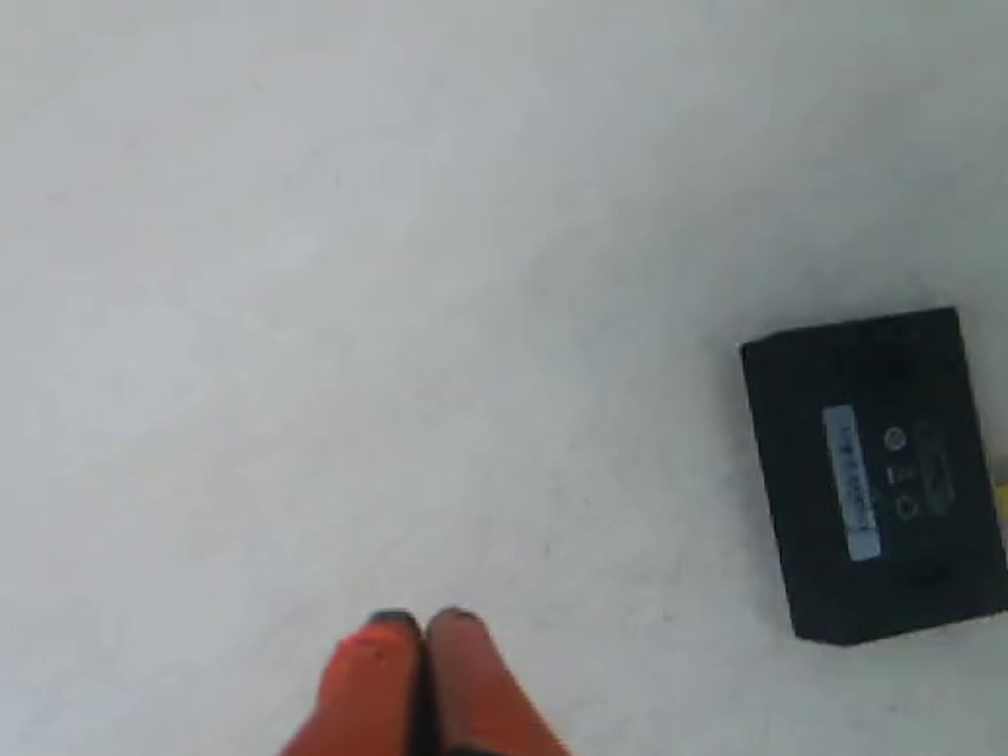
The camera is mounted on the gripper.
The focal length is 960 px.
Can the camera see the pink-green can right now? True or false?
false
Point to the black network box. It may not be in the frame, in which case answer "can't see it".
(880, 478)
